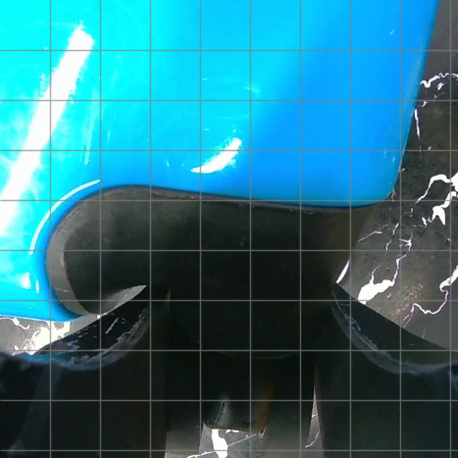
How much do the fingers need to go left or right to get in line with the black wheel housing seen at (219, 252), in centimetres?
left by 0.7 cm

